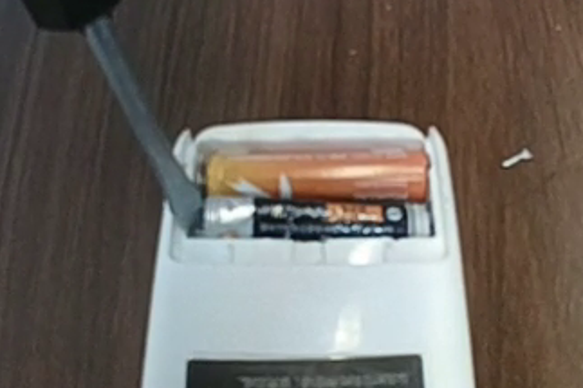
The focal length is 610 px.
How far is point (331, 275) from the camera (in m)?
0.10
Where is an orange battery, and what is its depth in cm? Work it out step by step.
Pixel: (383, 172)
Opposite edges: (206, 171), (426, 174)
Span in pixels = √((426 − 206)² + (174 − 171)²) = 220 px
Real span ≈ 4.3 cm
Distance from the camera = focal length × real span ÷ span in pixels = 610 × 4.3 ÷ 220 = 11.9 cm
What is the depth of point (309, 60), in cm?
15.3
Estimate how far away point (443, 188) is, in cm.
11.1
